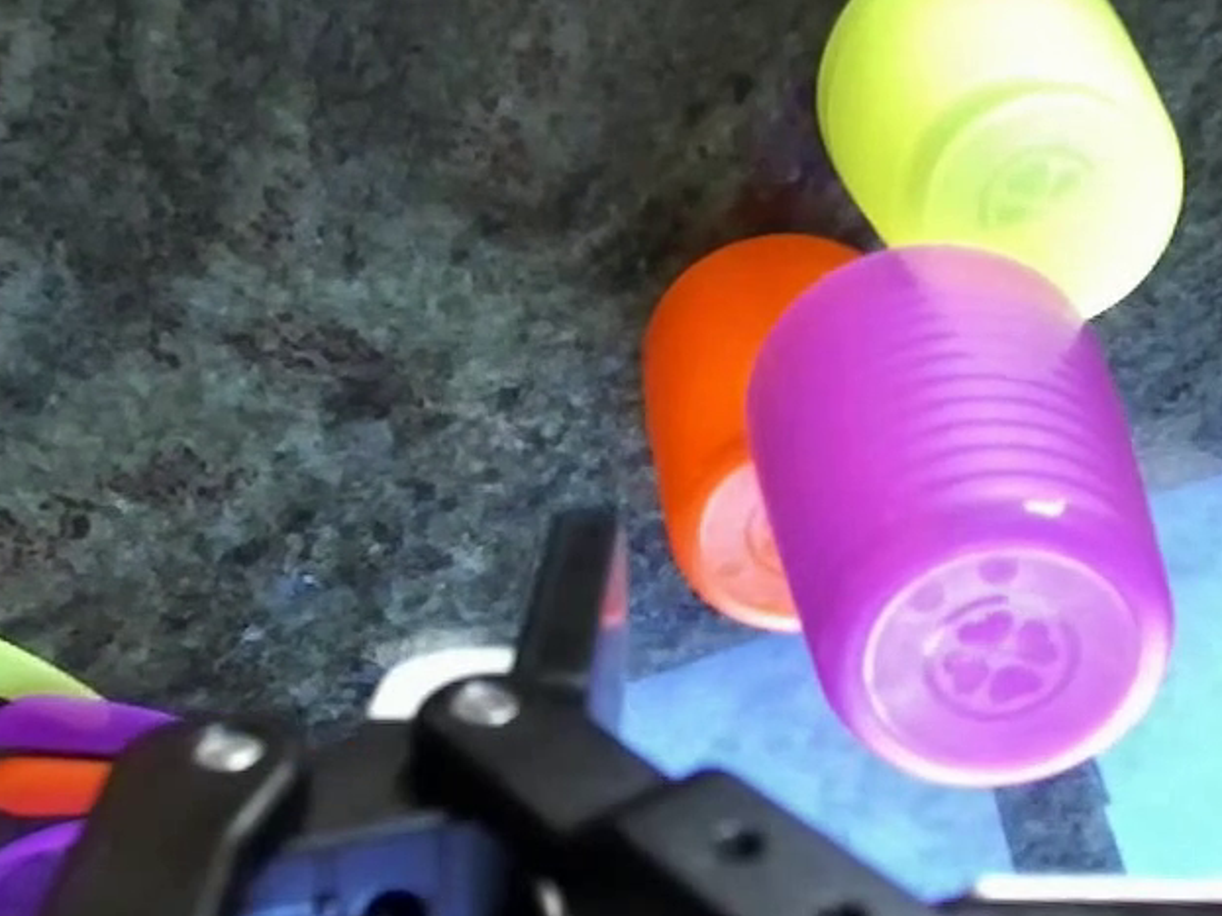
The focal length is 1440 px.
Prompt: gripper aperture needed for the purple cup at (x=950, y=434), in millimetres? No need to be exact. Digits only.
Response: 61

Prompt: Estimate how far the orange cup at (x=714, y=375) lies from the lime-yellow cup at (x=989, y=79) in the physical scene. Measure in millimetres. No need to be exact. Digits only.
Response: 93

Prompt: wondering how long the purple cup at (x=950, y=434) is
Measure in millimetres. No need to be exact. Digits only.
Response: 101

